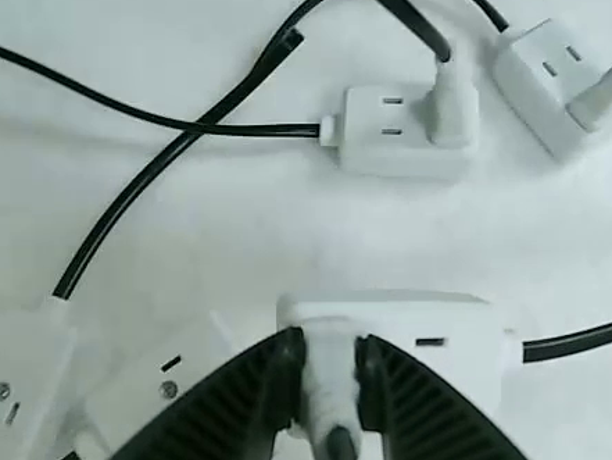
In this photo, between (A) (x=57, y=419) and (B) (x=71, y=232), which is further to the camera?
(B) (x=71, y=232)

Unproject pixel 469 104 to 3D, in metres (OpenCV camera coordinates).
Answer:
(0.055, -0.042, 0.212)

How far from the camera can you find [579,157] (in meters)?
0.232

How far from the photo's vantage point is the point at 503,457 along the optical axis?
9.2 centimetres

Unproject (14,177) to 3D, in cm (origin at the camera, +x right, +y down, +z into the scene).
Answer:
(-10.7, -1.9, 23.9)

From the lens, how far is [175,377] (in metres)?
0.196

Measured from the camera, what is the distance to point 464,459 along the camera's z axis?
93 mm

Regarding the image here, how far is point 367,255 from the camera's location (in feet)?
0.750

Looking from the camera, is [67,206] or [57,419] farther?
[67,206]

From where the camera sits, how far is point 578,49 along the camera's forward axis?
0.767ft

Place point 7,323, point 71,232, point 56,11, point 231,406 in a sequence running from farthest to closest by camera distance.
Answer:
1. point 56,11
2. point 71,232
3. point 7,323
4. point 231,406

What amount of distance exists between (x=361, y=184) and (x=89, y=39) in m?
0.123

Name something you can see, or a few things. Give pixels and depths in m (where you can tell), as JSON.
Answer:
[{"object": "tilted socket", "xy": [541, 59], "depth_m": 0.232}, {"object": "white plug", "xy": [453, 107], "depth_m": 0.207}, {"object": "flat socket", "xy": [378, 134], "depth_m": 0.222}, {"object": "white socket block", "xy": [447, 331]}]

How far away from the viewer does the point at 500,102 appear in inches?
9.79

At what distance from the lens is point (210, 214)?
0.234m

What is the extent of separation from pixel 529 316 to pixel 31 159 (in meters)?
0.191

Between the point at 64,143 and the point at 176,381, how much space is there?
105 millimetres
